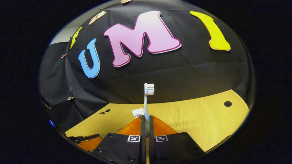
Pick the farther one: the spot at pixel x=110, y=34 or the spot at pixel x=89, y=65. Answer: As for the spot at pixel x=110, y=34 and the spot at pixel x=89, y=65, the farther away is the spot at pixel x=89, y=65.
Which of the spot at pixel x=146, y=53 and the spot at pixel x=155, y=95 is at the front, depth-wise? Answer: Of the spot at pixel x=155, y=95 and the spot at pixel x=146, y=53, the one nearer the lens is the spot at pixel x=146, y=53.
Which lies at a shorter distance from the camera: the spot at pixel x=160, y=82 or the spot at pixel x=137, y=40? Answer: Of the spot at pixel x=137, y=40 and the spot at pixel x=160, y=82, the one nearer the lens is the spot at pixel x=137, y=40.
What's the depth of the spot at pixel x=111, y=56 in this frame, in centimeters? Answer: From the lens, the spot at pixel x=111, y=56 is about 35.4 centimetres away.
How far would I have to move to get from the spot at pixel x=160, y=82 to the spot at pixel x=89, y=65 in a straight line, in centimeters? Answer: Straight-line distance, the spot at pixel x=160, y=82 to the spot at pixel x=89, y=65: 54.6 centimetres.
